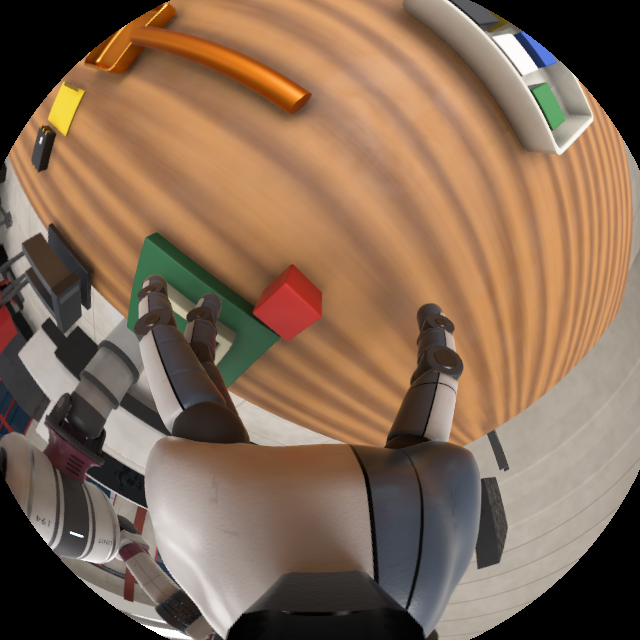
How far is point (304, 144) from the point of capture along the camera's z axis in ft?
0.374

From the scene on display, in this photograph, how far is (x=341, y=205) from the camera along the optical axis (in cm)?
14.2

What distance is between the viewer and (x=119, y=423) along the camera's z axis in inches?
54.56

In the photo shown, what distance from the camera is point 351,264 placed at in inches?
6.67

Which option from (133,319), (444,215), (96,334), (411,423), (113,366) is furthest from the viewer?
(96,334)

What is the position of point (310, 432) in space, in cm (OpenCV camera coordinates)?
(-10.7, 126.4, 216.5)

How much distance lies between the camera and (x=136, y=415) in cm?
157.1

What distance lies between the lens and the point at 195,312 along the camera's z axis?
0.354ft

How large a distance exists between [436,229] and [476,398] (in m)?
0.332

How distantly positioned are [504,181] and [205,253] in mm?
280

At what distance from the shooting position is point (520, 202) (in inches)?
4.60

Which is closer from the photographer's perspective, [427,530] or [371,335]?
[427,530]

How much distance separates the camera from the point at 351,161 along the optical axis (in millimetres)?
121

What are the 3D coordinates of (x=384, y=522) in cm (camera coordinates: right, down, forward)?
(0.9, 2.8, 1.9)

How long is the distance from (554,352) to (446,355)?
1.484ft

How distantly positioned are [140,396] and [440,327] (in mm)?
3376

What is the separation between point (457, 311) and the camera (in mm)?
193

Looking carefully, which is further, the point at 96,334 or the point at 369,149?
the point at 96,334

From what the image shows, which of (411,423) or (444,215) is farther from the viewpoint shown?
(444,215)

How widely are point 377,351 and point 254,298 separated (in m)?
0.140

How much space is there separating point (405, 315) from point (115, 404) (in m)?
0.657

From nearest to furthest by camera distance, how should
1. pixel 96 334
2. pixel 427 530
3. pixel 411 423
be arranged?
pixel 427 530 → pixel 411 423 → pixel 96 334

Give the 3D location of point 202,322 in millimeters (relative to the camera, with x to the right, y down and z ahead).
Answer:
(-63, 1, 102)
